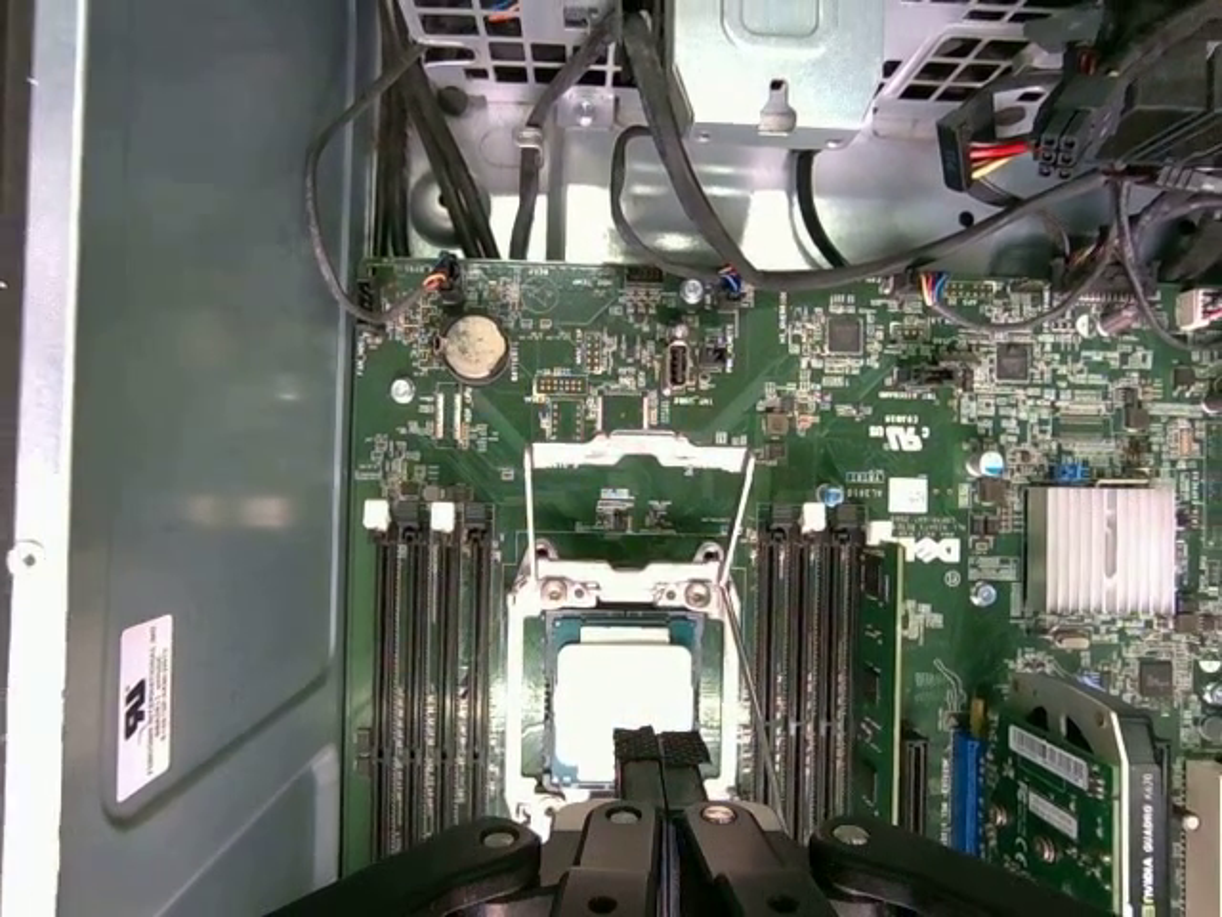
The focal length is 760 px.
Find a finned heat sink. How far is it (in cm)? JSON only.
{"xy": [1100, 549], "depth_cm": 24.2}
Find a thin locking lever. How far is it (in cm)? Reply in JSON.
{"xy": [758, 696], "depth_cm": 24.8}
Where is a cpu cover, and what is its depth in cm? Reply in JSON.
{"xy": [640, 453], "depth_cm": 24.3}
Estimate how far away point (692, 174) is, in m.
0.189
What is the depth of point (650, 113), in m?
0.180
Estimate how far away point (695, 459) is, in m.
0.245
